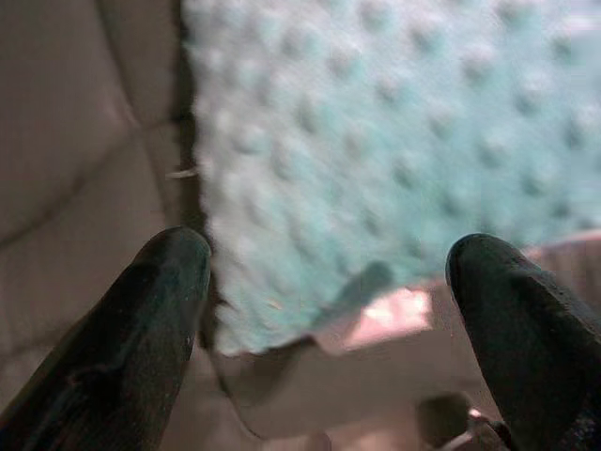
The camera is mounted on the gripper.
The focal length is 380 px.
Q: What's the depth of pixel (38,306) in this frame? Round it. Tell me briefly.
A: From the viewpoint of this photo, pixel (38,306) is 28cm away.
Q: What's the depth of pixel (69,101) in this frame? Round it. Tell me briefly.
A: From the viewpoint of this photo, pixel (69,101) is 29cm away.
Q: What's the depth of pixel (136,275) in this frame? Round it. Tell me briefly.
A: From the viewpoint of this photo, pixel (136,275) is 8cm away.
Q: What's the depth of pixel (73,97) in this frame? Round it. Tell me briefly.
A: From the viewpoint of this photo, pixel (73,97) is 29cm away.
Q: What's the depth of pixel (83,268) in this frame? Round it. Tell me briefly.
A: From the viewpoint of this photo, pixel (83,268) is 28cm away.
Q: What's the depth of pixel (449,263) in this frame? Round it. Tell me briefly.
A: From the viewpoint of this photo, pixel (449,263) is 10cm away.
